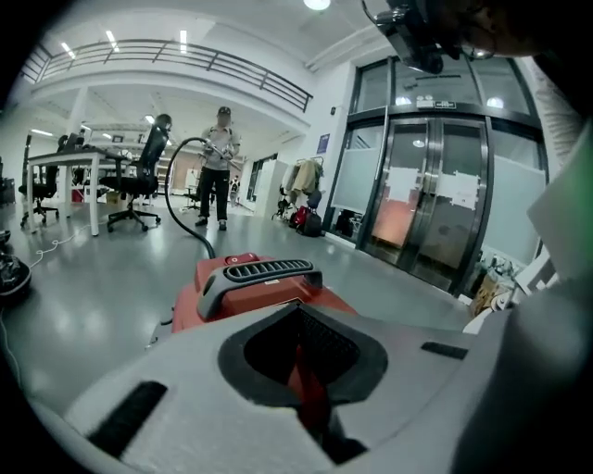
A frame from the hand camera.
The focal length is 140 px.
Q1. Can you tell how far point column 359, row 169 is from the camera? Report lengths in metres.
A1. 2.457 m

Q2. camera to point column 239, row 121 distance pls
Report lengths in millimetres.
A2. 3044 mm

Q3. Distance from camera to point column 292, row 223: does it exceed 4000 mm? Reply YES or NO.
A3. NO

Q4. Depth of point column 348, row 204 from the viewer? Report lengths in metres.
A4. 2.693 m

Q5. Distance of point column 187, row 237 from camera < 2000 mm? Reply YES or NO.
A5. YES

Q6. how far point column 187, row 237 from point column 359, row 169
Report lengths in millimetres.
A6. 3007 mm

